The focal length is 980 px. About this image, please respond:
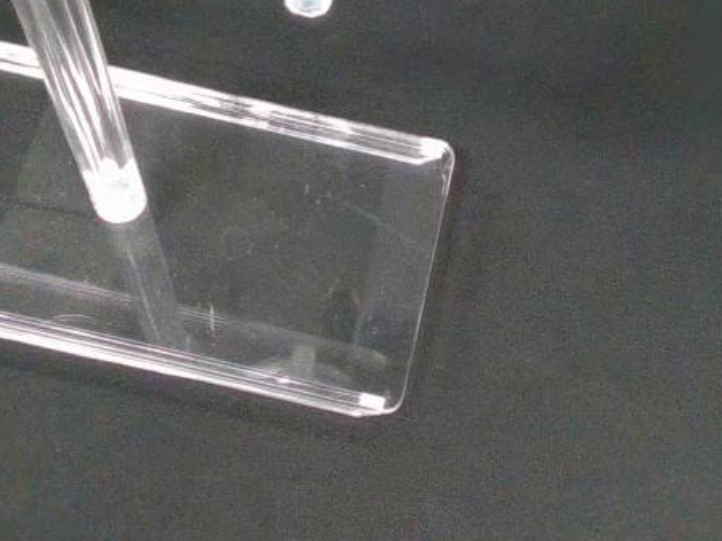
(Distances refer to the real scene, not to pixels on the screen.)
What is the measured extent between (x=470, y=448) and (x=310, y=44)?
0.151 metres

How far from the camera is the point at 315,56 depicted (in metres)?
0.339

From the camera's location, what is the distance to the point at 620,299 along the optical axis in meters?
0.307

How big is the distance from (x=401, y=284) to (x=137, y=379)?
0.274 ft

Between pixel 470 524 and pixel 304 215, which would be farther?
pixel 304 215

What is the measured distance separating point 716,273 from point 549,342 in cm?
6.1

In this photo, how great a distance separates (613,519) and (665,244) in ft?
0.301

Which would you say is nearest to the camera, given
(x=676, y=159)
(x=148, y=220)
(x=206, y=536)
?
(x=206, y=536)

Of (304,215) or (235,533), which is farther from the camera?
(304,215)

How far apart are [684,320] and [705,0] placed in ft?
0.430

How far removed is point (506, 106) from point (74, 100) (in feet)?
0.495

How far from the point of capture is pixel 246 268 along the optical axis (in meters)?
0.301

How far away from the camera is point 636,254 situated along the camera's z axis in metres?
0.314

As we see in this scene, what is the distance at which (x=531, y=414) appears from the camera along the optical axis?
0.946 feet

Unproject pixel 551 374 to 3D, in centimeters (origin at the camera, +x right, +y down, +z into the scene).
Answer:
(5.7, 3.1, 29.4)

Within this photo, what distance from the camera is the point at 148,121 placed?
32.2cm

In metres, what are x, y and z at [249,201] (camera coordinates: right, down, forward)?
(-0.035, -0.022, 0.312)

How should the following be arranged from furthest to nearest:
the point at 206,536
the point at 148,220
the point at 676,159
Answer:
the point at 676,159, the point at 148,220, the point at 206,536

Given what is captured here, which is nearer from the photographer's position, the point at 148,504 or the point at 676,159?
the point at 148,504

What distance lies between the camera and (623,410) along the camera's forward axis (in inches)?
11.45

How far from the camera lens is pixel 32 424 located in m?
0.278

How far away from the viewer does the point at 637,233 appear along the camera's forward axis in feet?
1.040

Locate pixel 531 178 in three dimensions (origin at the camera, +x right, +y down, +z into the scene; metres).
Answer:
(0.057, -0.030, 0.324)
